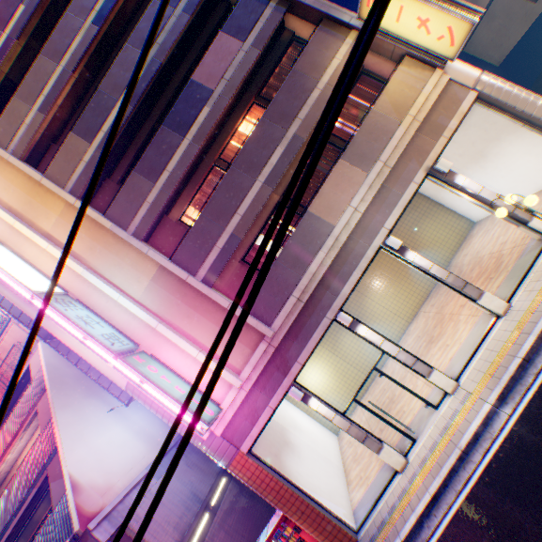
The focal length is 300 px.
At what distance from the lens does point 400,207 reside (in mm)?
9995

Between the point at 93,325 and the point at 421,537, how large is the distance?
35.8 ft

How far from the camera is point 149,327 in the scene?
1061 centimetres

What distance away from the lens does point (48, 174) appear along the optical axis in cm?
1160

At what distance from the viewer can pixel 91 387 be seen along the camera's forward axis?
15.7 m

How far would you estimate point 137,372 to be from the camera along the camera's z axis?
8.73 meters

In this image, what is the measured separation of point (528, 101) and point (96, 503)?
19727mm

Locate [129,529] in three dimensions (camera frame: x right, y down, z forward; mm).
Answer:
(-5028, 9146, 10221)

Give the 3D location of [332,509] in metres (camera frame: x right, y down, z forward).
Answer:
(2.01, 7.92, 9.71)

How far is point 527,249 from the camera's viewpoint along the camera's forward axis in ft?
34.0

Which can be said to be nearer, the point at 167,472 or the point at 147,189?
the point at 167,472

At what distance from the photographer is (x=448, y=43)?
915 cm

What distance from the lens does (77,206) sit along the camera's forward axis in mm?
11129

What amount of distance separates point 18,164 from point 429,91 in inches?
596

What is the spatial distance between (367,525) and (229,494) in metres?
8.00

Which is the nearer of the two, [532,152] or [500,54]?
[532,152]

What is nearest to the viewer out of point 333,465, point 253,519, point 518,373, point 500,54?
point 518,373

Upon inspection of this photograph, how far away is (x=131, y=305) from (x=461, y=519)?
1084 centimetres

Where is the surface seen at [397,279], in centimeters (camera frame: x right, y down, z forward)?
(707, 50, 1692)

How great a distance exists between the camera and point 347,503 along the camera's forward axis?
10564 mm

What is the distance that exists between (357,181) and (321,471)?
36.2ft

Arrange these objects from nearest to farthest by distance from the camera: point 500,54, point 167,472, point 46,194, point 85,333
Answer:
point 167,472, point 85,333, point 46,194, point 500,54

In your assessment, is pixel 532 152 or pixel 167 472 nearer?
pixel 167 472
